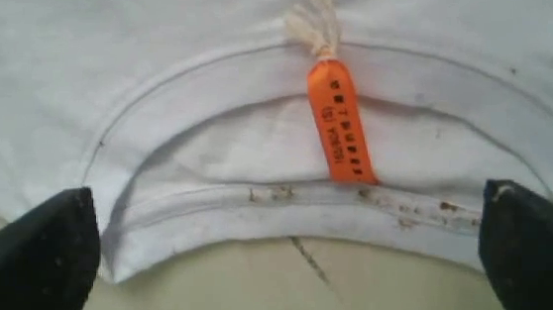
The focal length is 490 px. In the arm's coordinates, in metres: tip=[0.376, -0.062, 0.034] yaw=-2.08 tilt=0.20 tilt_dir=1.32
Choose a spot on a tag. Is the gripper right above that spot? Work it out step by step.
Tag: at (341, 122)
Where the gripper would land: (313, 134)
Offset right in the image ≈ 0.009 m
Offset up in the image ≈ 0.011 m
Image right, in the arm's axes = (cos(yaw), sin(yaw)) = (cos(-2.08), sin(-2.08)) = (-0.487, -0.873)
Image up, in the arm's axes = (-sin(yaw), cos(yaw)) = (0.873, -0.487)
Move = offset right * image right + offset up * image up = 0.009 * (-0.487, -0.873) + 0.011 * (0.873, -0.487) = (0.005, -0.013) m
New position = tip + move = (0.376, -0.062) + (0.005, -0.013) = (0.381, -0.075) m
Distance to move = sqrt(0.005^2 + (-0.013)^2) = 0.014 m
Lined up (within 0.02 m)? 0.014 < 0.02, so yes
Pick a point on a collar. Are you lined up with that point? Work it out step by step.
Collar: at (265, 222)
Where the gripper would land: (313, 134)
Offset right in the image ≈ -0.017 m
Offset up in the image ≈ -0.038 m
Image right, in the arm's axes = (cos(yaw), sin(yaw)) = (cos(-2.08), sin(-2.08)) = (-0.487, -0.873)
Image up, in the arm's axes = (-sin(yaw), cos(yaw)) = (0.873, -0.487)
Move = offset right * image right + offset up * image up = -0.017 * (-0.487, -0.873) + (-0.038) * (0.873, -0.487) = (-0.025, 0.033) m
New position = tip + move = (0.376, -0.062) + (-0.025, 0.033) = (0.351, -0.029) m
Distance to move = sqrt((-0.025)^2 + 0.033^2) = 0.041 m
Lined up (within 0.02 m)? 0.041 >= 0.02, so no
